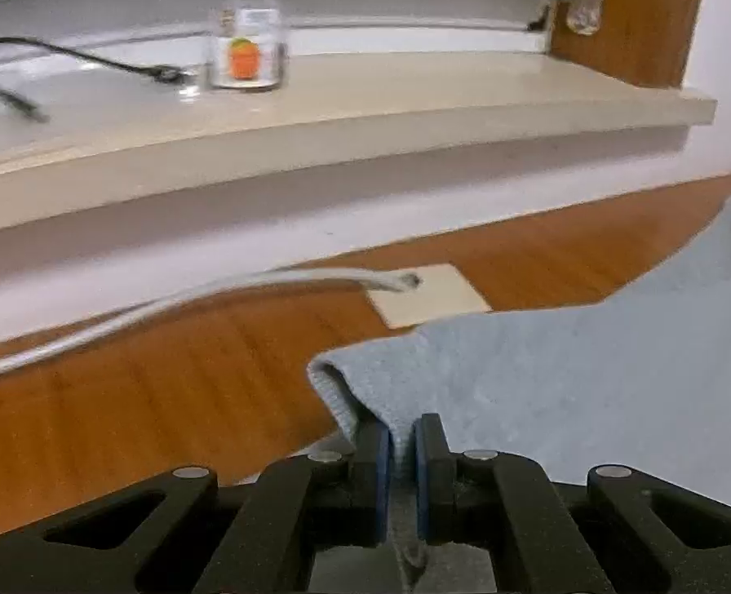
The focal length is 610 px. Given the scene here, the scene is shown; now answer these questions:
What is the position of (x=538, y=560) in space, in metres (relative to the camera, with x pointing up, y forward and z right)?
(-0.032, 0.067, 0.020)

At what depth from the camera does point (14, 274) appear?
11.48 inches

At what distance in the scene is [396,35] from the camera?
0.446 m

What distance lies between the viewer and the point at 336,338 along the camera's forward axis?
33.7 cm

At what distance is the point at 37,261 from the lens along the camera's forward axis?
297 mm

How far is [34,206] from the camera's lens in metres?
0.239

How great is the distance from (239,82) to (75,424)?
0.198 m

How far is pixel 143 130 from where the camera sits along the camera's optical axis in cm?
26.9

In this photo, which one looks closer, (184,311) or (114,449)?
(114,449)

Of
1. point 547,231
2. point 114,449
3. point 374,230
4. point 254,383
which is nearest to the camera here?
point 114,449

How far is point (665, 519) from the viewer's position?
0.255 ft

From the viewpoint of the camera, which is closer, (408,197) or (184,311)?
(184,311)

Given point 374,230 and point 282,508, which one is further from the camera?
point 374,230

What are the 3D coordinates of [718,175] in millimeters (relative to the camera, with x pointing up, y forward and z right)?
(143, 646, 424)

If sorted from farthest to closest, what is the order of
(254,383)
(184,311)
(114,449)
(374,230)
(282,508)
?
1. (374,230)
2. (184,311)
3. (254,383)
4. (114,449)
5. (282,508)

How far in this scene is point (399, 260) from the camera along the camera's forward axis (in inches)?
16.07

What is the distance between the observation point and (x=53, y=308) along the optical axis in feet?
1.026

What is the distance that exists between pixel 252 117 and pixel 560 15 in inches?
14.16

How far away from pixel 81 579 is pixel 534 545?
2.19 inches

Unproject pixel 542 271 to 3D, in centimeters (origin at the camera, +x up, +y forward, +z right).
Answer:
(1.7, 41.6, 12.3)

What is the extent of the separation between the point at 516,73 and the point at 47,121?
1.106ft

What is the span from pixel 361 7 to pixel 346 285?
0.205 meters
